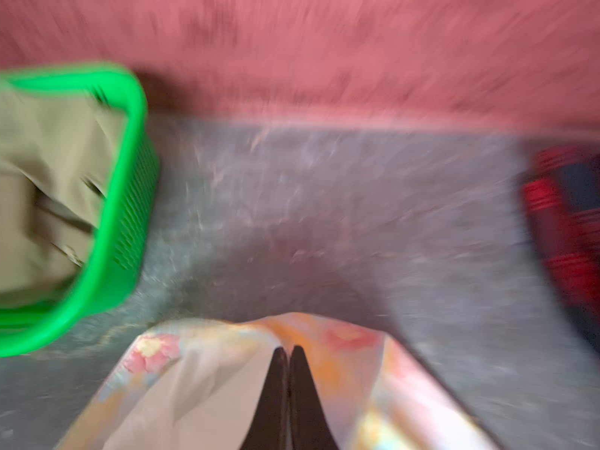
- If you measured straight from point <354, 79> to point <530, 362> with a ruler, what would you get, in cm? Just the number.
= 31.0
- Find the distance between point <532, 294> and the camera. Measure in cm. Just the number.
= 25.5
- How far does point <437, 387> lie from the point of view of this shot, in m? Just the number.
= 0.228
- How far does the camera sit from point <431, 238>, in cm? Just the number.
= 27.7
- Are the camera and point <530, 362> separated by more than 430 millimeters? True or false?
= False
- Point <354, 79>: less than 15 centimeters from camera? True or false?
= False
